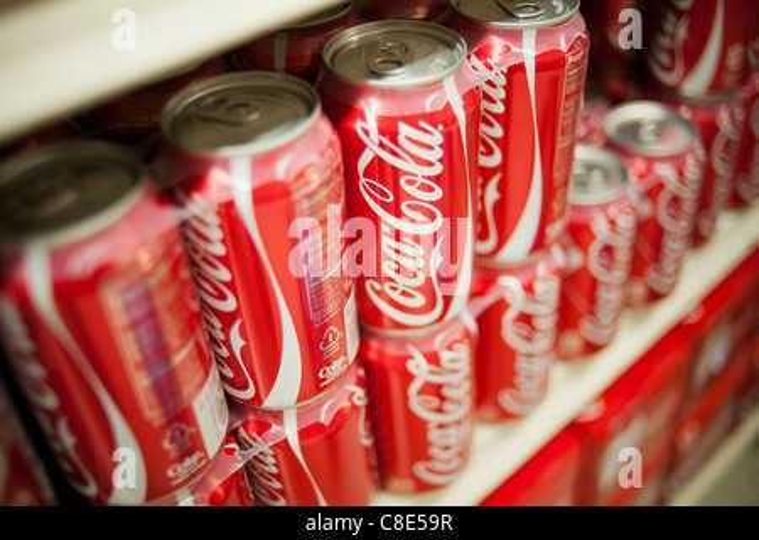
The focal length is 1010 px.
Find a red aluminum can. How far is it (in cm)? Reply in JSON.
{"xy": [263, 233], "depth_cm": 33.5}
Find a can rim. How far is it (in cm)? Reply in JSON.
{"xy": [240, 81], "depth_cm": 36.4}
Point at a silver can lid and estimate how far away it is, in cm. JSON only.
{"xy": [240, 113], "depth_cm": 34.9}
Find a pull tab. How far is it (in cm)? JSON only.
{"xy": [228, 110], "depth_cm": 35.1}
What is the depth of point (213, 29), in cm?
28.7
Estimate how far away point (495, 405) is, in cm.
49.6
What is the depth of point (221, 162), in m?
0.328
